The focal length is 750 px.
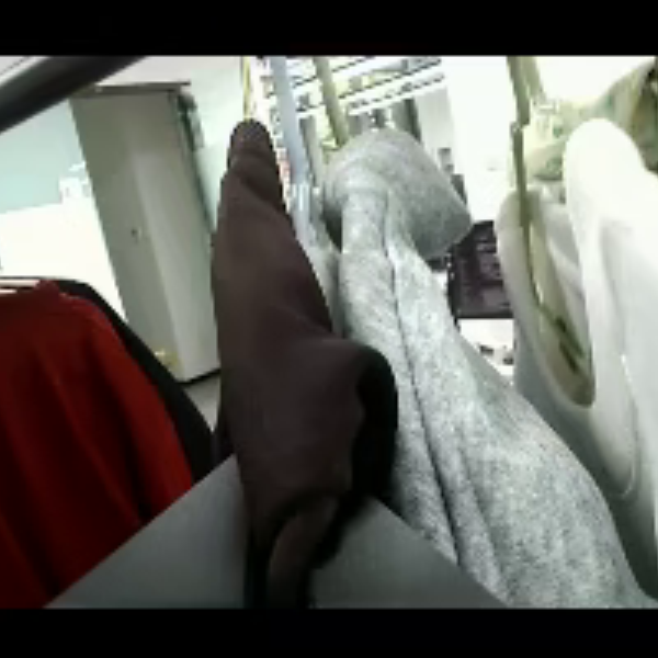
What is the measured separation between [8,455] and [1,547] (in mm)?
99

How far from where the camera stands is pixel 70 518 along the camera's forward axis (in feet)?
2.744

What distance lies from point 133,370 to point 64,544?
0.809 feet

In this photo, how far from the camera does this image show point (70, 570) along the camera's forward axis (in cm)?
81.7

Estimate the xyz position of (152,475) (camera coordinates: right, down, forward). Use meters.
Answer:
(-0.225, 0.187, 0.942)

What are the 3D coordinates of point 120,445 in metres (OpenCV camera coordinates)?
(-0.263, 0.147, 0.929)

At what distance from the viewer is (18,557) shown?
2.516 feet

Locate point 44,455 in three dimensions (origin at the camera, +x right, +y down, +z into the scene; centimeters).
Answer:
(-32.4, 14.4, 83.4)

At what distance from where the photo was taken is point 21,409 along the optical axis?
0.826 m

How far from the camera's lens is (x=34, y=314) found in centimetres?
86.8

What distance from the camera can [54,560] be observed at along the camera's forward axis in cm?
80.1

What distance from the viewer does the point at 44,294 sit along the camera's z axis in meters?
0.887

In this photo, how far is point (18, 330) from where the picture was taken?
0.846 m

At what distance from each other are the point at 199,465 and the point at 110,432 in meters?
0.179

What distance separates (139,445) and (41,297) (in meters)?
0.221

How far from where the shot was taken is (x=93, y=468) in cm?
87.5

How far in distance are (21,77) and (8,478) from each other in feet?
1.501

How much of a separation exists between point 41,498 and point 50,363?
0.159 m
